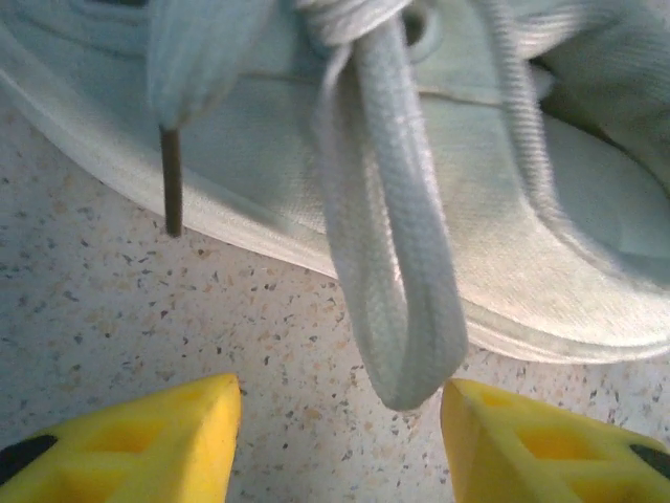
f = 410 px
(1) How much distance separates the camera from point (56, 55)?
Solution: The camera is 9.5 centimeters from point (56, 55).
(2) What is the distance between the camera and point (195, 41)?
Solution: About 6.7 centimeters from the camera.
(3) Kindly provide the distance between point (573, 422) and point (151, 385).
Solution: Somewhere around 11.7 centimeters.
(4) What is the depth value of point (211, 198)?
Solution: Estimated at 10.3 centimeters.
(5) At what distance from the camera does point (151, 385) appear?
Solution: Approximately 13.0 centimeters.
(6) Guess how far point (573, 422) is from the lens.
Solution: Close to 6.9 centimeters.
